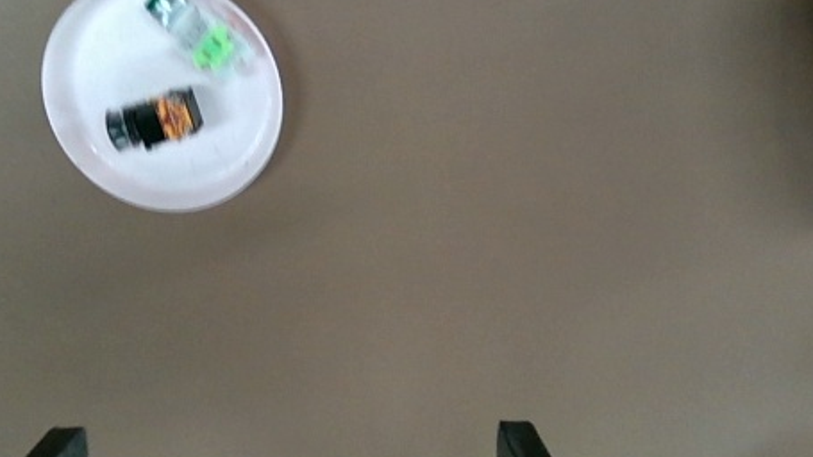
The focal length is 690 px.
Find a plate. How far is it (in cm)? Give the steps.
Location: (111, 58)
Edge pixels: (73, 3), (251, 181)
Apparent size = √((251 − 73)² + (181 − 3)²) = 252 px
Real size ≈ 18.8 cm
Depth = focal length × real size ÷ apparent size = 690 × 18.8 ÷ 252 = 51.5 cm
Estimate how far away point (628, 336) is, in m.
0.61
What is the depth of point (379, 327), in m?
0.61
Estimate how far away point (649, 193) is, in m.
0.56
